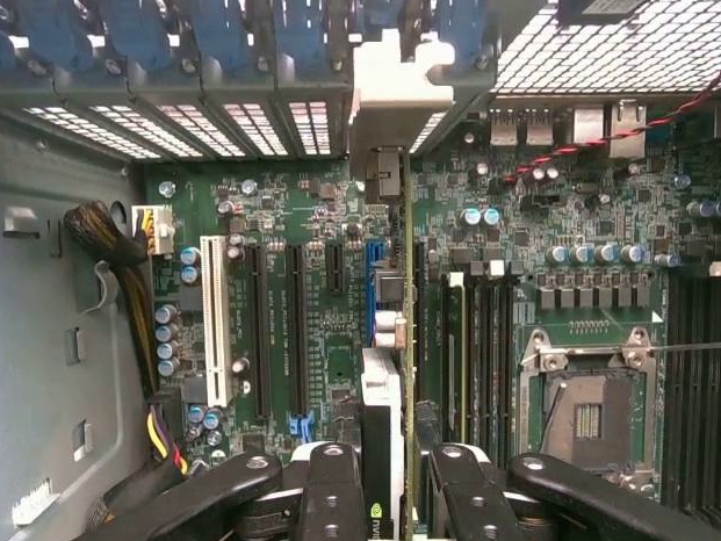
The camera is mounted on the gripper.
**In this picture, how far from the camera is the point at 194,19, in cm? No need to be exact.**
around 11 centimeters

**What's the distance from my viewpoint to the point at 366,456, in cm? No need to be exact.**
around 12 centimeters

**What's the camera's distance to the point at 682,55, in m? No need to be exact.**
around 0.16 meters

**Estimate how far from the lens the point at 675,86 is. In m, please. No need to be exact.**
around 0.20 meters

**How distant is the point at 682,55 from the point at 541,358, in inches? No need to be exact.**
around 6 inches

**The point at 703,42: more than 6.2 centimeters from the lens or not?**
yes

